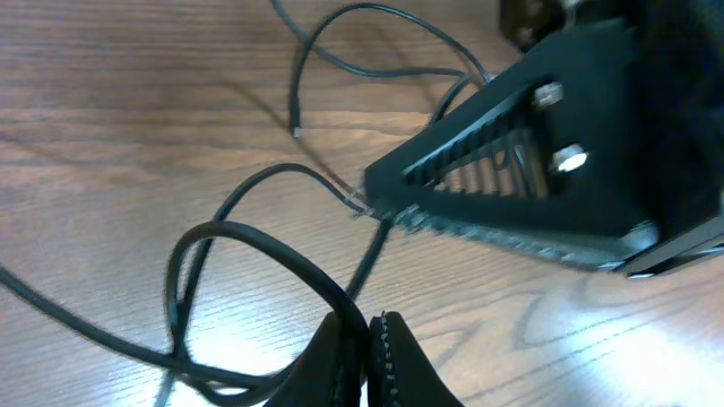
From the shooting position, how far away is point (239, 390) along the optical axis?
10.07 inches

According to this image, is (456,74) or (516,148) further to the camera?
(456,74)

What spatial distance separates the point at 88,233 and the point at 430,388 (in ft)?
0.814

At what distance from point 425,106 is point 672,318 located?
16.82 inches

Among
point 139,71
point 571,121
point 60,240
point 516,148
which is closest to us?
point 571,121

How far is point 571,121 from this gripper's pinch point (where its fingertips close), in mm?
79

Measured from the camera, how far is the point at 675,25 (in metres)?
0.079

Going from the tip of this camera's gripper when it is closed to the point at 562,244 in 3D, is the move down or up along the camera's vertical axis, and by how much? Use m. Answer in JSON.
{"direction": "up", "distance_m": 0.023}

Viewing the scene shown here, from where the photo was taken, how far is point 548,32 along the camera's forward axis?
0.462ft

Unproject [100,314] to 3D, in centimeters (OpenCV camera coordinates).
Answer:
(-16.5, 6.9, 22.6)

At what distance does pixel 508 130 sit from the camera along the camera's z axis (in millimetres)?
121

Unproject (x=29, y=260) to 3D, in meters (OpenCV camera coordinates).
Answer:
(-0.198, 0.033, 0.215)

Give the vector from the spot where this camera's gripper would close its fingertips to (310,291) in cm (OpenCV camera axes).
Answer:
(-4.0, 3.3, 18.5)

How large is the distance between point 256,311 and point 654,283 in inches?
18.76

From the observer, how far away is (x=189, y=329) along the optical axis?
0.806 ft

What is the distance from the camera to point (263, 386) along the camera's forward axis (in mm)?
261

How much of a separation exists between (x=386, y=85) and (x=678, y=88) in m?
0.258

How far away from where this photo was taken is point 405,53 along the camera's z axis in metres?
0.329

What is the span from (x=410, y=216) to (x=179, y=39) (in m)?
0.233

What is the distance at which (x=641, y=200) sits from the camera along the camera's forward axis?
84mm

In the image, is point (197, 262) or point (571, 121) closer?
point (571, 121)

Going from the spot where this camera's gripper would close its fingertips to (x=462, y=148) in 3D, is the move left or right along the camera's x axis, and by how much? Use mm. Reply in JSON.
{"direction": "right", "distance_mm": 33}

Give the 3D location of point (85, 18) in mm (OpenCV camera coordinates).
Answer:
(-180, -120, 234)

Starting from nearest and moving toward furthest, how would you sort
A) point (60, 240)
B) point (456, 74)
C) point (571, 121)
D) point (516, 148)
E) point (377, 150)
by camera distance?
point (571, 121), point (516, 148), point (60, 240), point (377, 150), point (456, 74)

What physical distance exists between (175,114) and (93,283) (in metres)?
0.120

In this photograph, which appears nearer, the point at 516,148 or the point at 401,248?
the point at 516,148

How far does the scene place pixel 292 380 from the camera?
6.1 cm
